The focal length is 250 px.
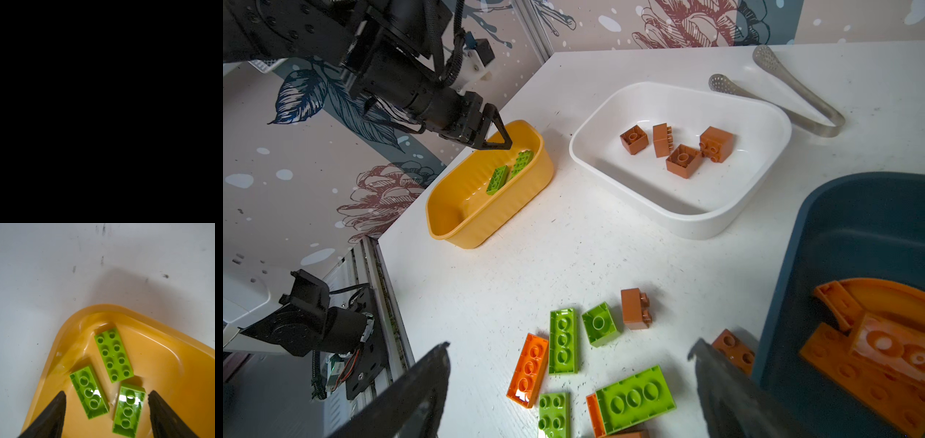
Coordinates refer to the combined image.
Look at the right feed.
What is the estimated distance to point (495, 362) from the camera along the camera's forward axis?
31.6cm

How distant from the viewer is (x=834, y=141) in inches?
10.83

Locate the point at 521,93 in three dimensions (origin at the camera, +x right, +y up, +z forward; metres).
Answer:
(-0.150, 0.329, 0.713)

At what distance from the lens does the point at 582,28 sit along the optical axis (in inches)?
25.40

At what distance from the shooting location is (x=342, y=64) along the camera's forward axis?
0.810 feet

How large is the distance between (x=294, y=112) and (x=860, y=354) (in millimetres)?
893

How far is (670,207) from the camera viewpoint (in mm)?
318

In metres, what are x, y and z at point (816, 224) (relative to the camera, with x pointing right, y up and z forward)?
(0.217, -0.008, 0.219)

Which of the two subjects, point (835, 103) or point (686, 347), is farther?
point (835, 103)

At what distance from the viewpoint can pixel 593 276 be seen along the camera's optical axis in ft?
1.048

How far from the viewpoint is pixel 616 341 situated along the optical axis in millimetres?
268

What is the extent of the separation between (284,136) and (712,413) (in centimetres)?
80.4

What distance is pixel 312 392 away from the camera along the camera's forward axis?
1.382 ft

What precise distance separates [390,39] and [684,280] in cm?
40.2

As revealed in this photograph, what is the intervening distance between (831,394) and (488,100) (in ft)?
2.797

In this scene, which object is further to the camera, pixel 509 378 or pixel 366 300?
pixel 366 300

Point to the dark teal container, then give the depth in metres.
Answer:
(831, 234), 0.227 metres
